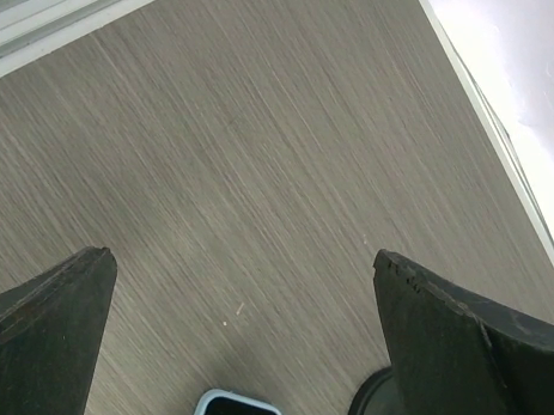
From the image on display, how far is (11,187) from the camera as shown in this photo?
307 millimetres

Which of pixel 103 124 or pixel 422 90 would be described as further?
pixel 422 90

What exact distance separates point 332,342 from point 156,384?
0.163 m

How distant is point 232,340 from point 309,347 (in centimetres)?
7.6

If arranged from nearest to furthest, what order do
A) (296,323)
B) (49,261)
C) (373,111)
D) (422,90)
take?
(49,261), (296,323), (373,111), (422,90)

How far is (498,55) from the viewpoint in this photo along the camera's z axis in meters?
0.543

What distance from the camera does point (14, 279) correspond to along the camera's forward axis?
304mm

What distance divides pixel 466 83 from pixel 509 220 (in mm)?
171

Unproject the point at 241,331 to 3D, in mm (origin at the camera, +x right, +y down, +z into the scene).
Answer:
(-30, 102, 385)

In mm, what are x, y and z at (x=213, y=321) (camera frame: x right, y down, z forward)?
(-51, 91, 374)

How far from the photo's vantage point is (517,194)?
0.582 meters

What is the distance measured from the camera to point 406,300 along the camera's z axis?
12.1cm

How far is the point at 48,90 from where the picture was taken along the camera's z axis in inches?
12.71

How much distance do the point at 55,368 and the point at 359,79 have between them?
0.422m

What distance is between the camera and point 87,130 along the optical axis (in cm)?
33.5

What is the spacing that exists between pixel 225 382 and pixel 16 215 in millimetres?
202

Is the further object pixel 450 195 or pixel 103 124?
pixel 450 195

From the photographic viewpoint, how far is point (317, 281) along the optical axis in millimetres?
427

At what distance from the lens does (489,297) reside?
0.544m

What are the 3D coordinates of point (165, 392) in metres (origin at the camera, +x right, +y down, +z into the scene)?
(-0.084, 0.140, 0.350)

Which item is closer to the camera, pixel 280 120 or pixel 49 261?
pixel 49 261

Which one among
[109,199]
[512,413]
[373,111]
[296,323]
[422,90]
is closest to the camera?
[512,413]

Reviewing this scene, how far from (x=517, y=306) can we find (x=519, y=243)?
0.076 metres
